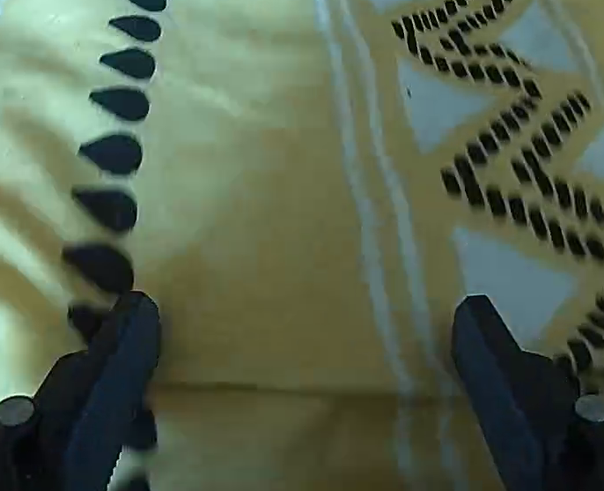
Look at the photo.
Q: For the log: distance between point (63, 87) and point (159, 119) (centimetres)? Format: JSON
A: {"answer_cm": 3.3}
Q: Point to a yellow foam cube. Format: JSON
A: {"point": null}
